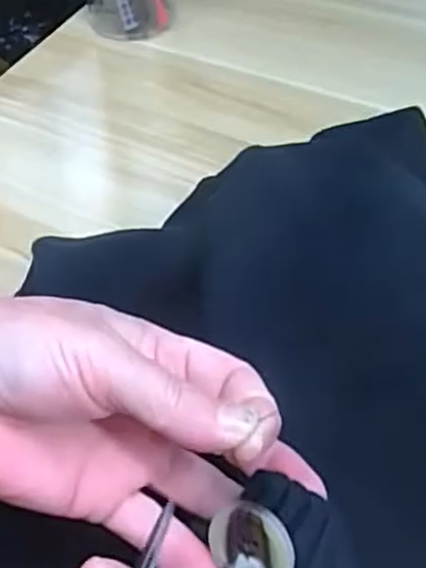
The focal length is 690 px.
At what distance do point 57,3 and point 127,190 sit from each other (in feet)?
0.921

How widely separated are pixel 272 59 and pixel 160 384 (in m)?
0.447

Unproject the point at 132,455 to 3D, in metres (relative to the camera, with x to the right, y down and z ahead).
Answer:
(-0.028, 0.057, 0.239)

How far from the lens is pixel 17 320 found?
0.679 feet

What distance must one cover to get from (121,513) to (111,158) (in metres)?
0.327

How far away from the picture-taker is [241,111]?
54.4 centimetres

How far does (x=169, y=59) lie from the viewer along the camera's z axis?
58.7cm

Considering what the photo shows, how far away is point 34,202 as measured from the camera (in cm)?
49.3

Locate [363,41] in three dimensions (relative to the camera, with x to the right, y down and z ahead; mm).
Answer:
(134, -217, 604)

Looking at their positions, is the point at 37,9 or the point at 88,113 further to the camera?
the point at 37,9

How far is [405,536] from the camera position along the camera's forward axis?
0.267m

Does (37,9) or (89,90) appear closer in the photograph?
(89,90)

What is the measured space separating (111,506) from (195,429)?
0.163ft

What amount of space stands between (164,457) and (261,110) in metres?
0.365

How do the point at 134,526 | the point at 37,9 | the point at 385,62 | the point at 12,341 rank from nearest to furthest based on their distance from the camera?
1. the point at 12,341
2. the point at 134,526
3. the point at 385,62
4. the point at 37,9

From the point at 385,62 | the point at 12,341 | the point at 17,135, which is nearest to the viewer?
the point at 12,341

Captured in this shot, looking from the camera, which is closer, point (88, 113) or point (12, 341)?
point (12, 341)

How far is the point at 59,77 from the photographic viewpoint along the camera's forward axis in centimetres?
57.4

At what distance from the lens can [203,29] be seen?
0.618 m

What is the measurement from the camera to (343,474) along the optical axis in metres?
0.266

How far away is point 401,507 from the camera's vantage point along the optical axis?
0.268 metres

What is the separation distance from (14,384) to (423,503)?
15.7 cm

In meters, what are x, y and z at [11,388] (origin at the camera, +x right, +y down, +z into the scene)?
(-0.060, 0.030, 0.202)
